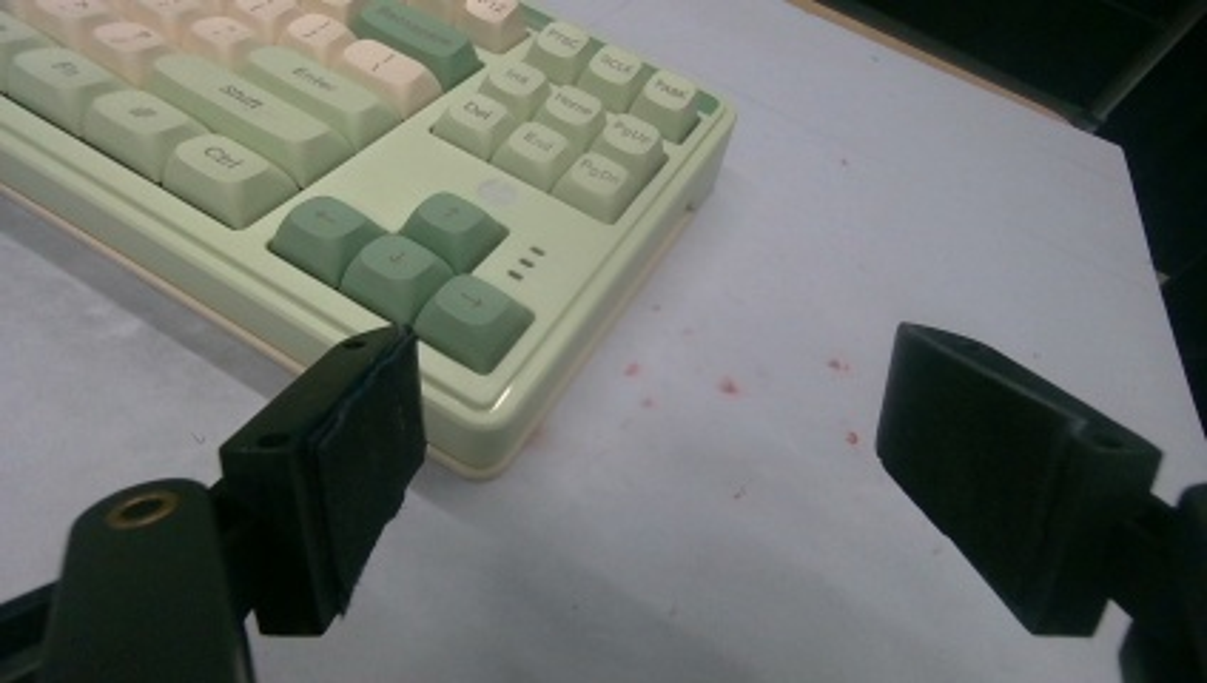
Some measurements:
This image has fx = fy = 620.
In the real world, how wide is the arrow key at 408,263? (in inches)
0.7 inches
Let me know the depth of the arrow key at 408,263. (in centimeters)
13.1 centimeters
